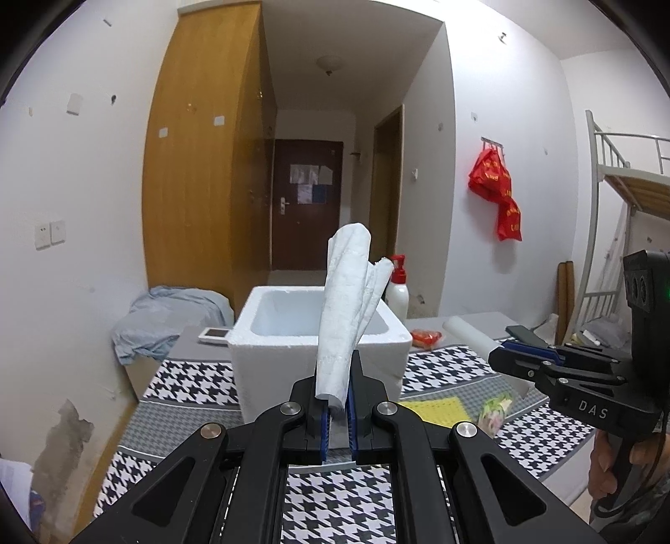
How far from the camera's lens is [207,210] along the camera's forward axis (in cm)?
124.2

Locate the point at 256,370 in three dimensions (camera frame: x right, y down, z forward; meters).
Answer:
(-0.075, 0.075, 0.225)

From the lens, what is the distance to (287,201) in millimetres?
3660

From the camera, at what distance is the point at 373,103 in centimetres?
255.6

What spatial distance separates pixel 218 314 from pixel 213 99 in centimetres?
122.8

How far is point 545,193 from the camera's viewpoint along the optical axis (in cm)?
142.8

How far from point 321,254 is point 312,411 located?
3.990 metres

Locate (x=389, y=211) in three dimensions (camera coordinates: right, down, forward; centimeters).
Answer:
(57.3, -87.8, 269.1)

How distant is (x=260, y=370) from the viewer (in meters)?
0.226

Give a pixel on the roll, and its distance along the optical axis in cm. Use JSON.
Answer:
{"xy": [469, 334], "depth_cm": 19.7}

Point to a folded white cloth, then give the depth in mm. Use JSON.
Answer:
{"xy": [345, 309], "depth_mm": 107}

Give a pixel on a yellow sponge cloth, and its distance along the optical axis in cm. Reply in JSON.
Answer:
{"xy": [431, 408], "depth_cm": 33.7}

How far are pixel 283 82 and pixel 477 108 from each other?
7.510 ft

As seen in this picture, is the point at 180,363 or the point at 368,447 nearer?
the point at 368,447

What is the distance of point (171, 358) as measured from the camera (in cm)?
42.9

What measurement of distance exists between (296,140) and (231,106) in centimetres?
262.9

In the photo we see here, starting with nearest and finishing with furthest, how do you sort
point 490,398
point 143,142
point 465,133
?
point 490,398 → point 143,142 → point 465,133

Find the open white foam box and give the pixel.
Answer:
(289,334)

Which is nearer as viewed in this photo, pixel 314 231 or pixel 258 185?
pixel 258 185

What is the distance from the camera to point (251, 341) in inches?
8.72

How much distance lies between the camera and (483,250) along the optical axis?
1.479 meters
